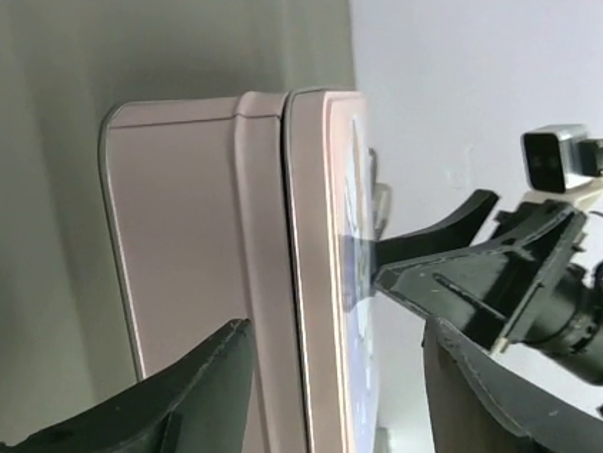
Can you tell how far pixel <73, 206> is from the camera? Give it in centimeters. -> About 16.2 centimeters from the camera.
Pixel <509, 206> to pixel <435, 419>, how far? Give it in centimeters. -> The distance is about 64.4 centimeters.
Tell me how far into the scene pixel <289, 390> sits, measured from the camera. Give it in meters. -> The camera is 0.183 meters from pixel <289, 390>.
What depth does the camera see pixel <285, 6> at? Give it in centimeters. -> About 37.9 centimeters.
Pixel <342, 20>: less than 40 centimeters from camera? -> No
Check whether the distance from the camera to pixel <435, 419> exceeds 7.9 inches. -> No
